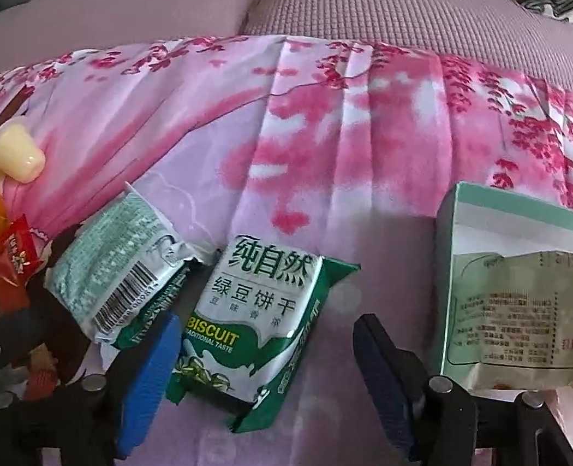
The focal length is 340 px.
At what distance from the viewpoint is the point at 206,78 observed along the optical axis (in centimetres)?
21.6

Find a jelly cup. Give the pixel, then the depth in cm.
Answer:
(15, 154), 16.7 cm

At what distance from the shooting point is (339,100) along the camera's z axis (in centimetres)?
20.1

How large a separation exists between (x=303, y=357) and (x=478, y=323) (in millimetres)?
70

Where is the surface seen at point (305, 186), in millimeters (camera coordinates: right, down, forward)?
(10, -24, 169)

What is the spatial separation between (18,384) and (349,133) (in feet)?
0.717

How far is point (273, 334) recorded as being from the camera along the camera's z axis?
0.370ft

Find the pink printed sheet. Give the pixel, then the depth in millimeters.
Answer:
(312, 128), 188 millimeters

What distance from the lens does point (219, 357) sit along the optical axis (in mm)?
110

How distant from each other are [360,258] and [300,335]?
0.158ft

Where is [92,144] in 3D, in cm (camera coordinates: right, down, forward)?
(-13.0, -6.0, 19.4)

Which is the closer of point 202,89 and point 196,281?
point 196,281

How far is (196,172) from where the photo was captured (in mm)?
176

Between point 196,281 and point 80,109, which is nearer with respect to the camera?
point 196,281

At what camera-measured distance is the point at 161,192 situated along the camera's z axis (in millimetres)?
172

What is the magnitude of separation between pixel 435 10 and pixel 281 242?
0.319 m

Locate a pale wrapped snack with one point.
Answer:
[537, 324]

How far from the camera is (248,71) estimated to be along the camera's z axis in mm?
221

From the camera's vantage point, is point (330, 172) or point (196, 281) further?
point (330, 172)

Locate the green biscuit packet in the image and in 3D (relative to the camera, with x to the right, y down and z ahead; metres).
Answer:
[252,324], at (-0.012, 0.032, 0.115)

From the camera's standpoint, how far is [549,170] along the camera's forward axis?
0.551 ft
